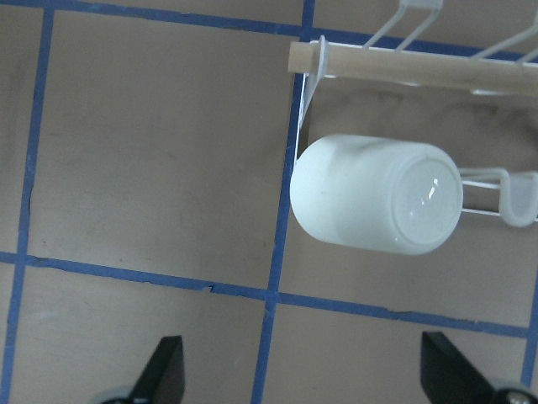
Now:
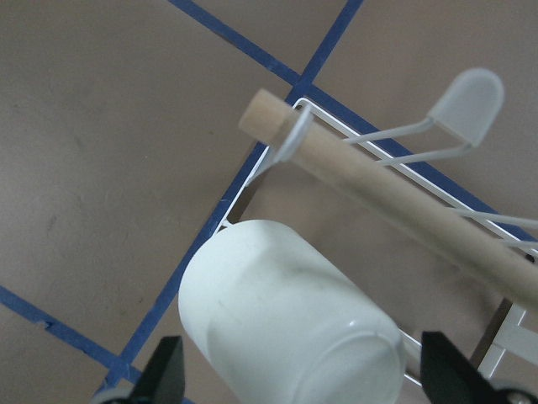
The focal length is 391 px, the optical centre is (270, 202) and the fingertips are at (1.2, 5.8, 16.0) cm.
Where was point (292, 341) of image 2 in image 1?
[376, 183]
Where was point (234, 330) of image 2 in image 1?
[339, 200]
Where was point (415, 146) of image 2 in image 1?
[403, 32]
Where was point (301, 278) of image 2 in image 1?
[367, 150]
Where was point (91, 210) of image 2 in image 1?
[201, 198]
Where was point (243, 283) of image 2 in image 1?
[331, 173]
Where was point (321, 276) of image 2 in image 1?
[379, 143]
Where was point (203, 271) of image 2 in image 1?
[302, 180]
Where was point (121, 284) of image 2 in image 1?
[246, 239]
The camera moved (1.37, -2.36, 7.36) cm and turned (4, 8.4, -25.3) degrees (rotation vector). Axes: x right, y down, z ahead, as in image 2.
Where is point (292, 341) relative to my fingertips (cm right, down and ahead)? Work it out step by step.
Same point in image 1: (376, 183)
Lens distortion: small
Without the rotation = (376, 183) rotated by (-4, -8.4, 25.3) degrees = (311, 243)
Disparity in y = 243 − 341 = -98 px
Pixels from centre = 243 − 202 = 41 px
Depth = (focal length × move down − pixels from centre × move ahead) ÷ disparity = (391 × (-2.36) − 41 × 7.36) ÷ (-98) = (-922.76 − 301.76) ÷ (-98) = -1224.52 ÷ (-98) = 12.5 cm
Right of the camera = (x − centre x) × depth ÷ focal length = (292 − 270) × 12.5 ÷ 391 = 0.7 cm
Down from the camera = (y − centre y) × depth ÷ focal length = (341 − 202) × 12.5 ÷ 391 = 4.4 cm
From the fingertips = (right, down, depth) − fingertips = (0.7, 4.4, 12.5) − (1.2, 5.8, 16.0) = (-0.5, -1.4, -3.5) cm
Between the fingers? maybe
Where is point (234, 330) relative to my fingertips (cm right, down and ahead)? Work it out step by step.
Same point in image 1: (339, 200)
Lens distortion: small
Without the rotation = (339, 200) rotated by (-4, -8.4, 25.3) degrees = (271, 243)
Disparity in y = 243 − 330 = -87 px
Pixels from centre = 243 − 202 = 41 px
Depth = (focal length × move down − pixels from centre × move ahead) ÷ disparity = (391 × (-2.36) − 41 × 7.36) ÷ (-87) = (-922.76 − 301.76) ÷ (-87) = -1224.52 ÷ (-87) = 14.1 cm
Right of the camera = (x − centre x) × depth ÷ focal length = (234 − 270) × 14.1 ÷ 391 = -1.3 cm
Down from the camera = (y − centre y) × depth ÷ focal length = (330 − 202) × 14.1 ÷ 391 = 4.6 cm
From the fingertips = (right, down, depth) − fingertips = (-1.3, 4.6, 14.1) − (1.2, 5.8, 16.0) = (-2.5, -1.2, -1.9) cm
Between the fingers? maybe
